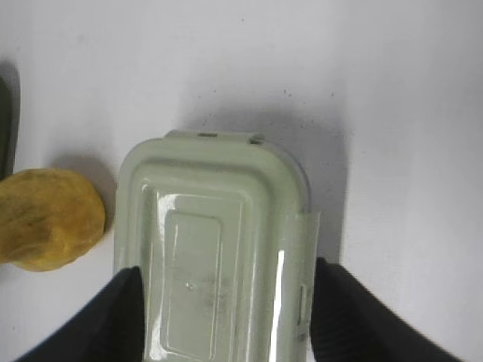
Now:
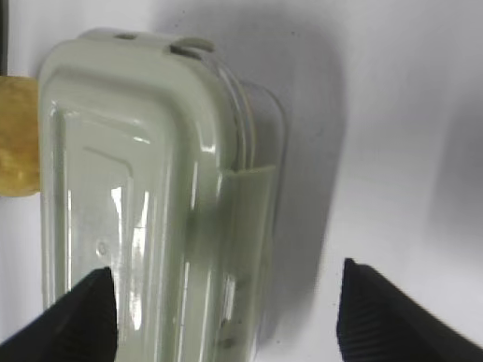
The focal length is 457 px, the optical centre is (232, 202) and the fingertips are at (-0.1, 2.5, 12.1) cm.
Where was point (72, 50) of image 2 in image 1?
[160, 145]
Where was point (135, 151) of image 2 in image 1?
[227, 209]
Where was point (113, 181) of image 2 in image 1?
[203, 233]
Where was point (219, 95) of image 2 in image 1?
[290, 167]
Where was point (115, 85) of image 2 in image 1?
[208, 166]
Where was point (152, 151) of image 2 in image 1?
[245, 207]
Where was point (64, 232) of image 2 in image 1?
[149, 279]
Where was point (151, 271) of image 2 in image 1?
[244, 292]
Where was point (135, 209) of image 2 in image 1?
[225, 250]
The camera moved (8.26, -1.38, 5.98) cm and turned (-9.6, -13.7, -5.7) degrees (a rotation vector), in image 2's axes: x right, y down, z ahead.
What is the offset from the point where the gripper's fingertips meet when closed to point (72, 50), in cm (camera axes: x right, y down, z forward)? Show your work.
In image 1: (160, 145)
Lens distortion: small
With the camera's turn undone = (160, 145) rotated by (9.6, 13.7, 5.7) degrees = (280, 64)
Disparity in x = 280 - 72 = 208 px
Pixels from centre = 280 - 232 = 48 px
Depth = (focal length * move right - pixels from centre * move ahead) / disparity = (457 * 8.26 - 48 * 5.98) / 208 = (3774.82 - 287.04) / 208 = 3487.78 / 208 = 16.8 cm
Right of the camera = (x - centre x) * depth / focal length = (72 - 232) * 16.8 / 457 = -5.9 cm
Down from the camera = (y - centre y) * depth / focal length = (50 - 202) * 16.8 / 457 = -5.6 cm
From the fingertips = (right, down, depth) - fingertips = (-5.9, -5.6, 16.8) - (-0.1, 2.5, 12.1) = (-5.8, -8.1, 4.7) cm
Between the fingers? no
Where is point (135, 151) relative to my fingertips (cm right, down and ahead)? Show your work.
In image 1: (227, 209)
Lens distortion: small
With the camera's turn undone = (227, 209) rotated by (9.6, 13.7, 5.7) degrees = (342, 136)
Disparity in x = 342 - 135 = 207 px
Pixels from centre = 342 - 232 = 110 px
Depth = (focal length * move right - pixels from centre * move ahead) / disparity = (457 * 8.26 - 110 * 5.98) / 207 = (3774.82 - 657.8) / 207 = 3117.02 / 207 = 15.1 cm
Right of the camera = (x - centre x) * depth / focal length = (135 - 232) * 15.1 / 457 = -3.2 cm
Down from the camera = (y - centre y) * depth / focal length = (151 - 202) * 15.1 / 457 = -1.7 cm
From the fingertips = (right, down, depth) - fingertips = (-3.2, -1.7, 15.1) - (-0.1, 2.5, 12.1) = (-3.1, -4.2, 3.0) cm
Between the fingers? no
